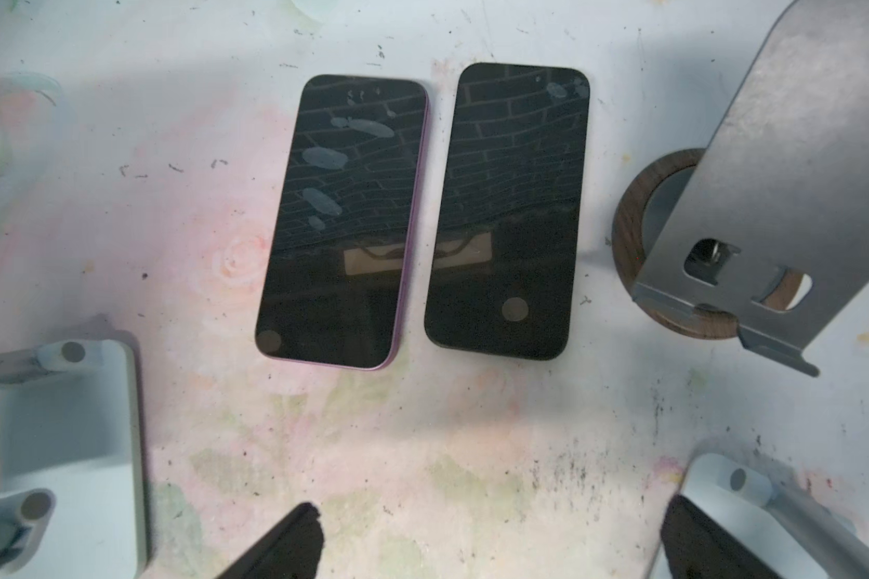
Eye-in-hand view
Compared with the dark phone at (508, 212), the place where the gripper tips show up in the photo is lower.
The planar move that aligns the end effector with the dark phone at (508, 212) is 1.4 cm to the right and 5.0 cm up.
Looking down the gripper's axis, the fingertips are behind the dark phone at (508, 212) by 12.3 cm.
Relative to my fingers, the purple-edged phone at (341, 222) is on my left.
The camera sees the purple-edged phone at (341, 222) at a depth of 18.2 cm.
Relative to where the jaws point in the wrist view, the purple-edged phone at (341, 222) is 4.6 cm up.
